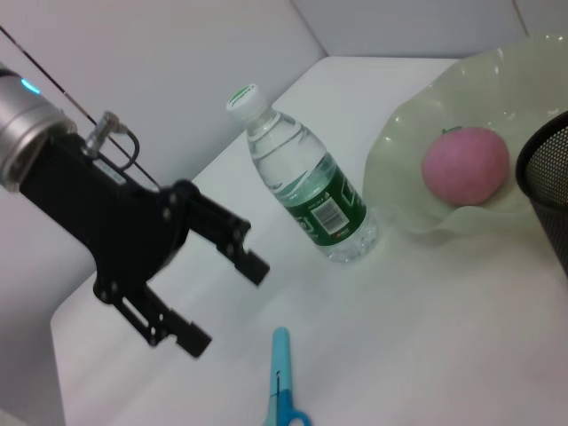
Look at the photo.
Not the length, the width: how wide is the bottle at (308,189)? -> About 5.8 cm.
Where along the depth axis is the bottle at (308,189), counting from the camera? -> 44.0 cm or so.
